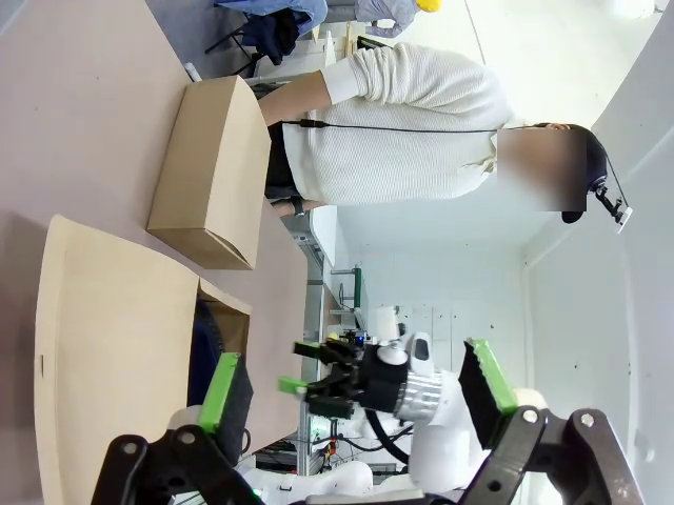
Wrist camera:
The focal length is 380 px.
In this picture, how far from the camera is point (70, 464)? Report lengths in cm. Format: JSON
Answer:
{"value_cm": 19.8}
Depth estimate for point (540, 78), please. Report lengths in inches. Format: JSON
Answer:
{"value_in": 99.6}
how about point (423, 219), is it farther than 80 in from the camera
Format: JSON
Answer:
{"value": true}
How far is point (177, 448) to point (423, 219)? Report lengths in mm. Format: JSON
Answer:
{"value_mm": 4140}
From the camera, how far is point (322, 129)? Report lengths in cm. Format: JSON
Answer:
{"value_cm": 82.6}
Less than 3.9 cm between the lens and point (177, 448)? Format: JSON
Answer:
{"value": false}
